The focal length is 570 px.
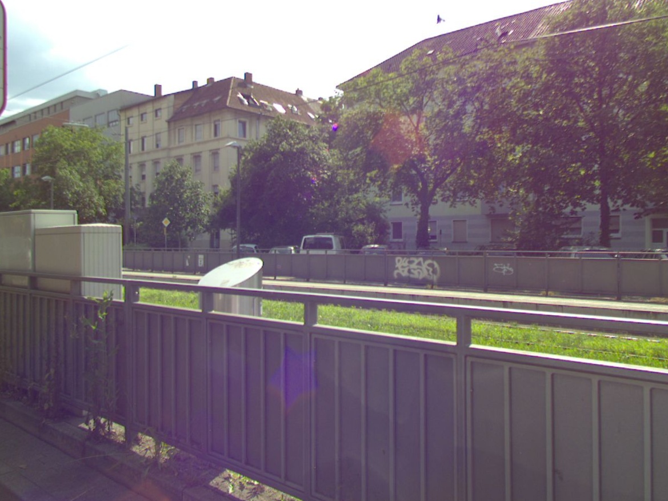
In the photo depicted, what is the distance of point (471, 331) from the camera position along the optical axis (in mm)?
9424

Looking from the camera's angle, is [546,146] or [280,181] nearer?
[546,146]

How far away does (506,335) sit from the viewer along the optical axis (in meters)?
9.14

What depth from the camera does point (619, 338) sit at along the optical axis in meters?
10.3

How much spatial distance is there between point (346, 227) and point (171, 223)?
10.8 metres

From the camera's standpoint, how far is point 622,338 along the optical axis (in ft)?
29.6

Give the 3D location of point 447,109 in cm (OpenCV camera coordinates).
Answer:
(519, -635, 2680)

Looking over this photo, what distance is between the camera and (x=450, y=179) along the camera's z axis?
104 feet

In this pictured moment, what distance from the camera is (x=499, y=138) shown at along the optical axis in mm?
27715

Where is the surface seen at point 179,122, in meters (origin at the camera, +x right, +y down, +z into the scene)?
(-17.69, -14.22, 63.52)

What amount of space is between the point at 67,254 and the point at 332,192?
32.3 meters

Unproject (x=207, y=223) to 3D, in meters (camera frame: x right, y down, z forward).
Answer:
(-8.37, -1.74, 36.98)

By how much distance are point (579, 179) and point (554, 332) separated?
790 inches

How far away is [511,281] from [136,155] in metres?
62.5

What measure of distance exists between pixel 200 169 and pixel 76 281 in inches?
2340

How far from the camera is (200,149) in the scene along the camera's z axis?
60824 millimetres

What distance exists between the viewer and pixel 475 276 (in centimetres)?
1427

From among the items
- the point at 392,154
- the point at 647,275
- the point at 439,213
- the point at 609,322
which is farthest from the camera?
the point at 439,213

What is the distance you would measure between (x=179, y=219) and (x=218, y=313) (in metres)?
25.3

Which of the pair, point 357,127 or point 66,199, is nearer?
point 357,127

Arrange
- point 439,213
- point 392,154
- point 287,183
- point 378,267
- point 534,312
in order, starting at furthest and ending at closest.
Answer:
point 439,213, point 287,183, point 392,154, point 378,267, point 534,312

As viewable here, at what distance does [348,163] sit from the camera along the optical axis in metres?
30.2

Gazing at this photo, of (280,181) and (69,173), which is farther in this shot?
(69,173)
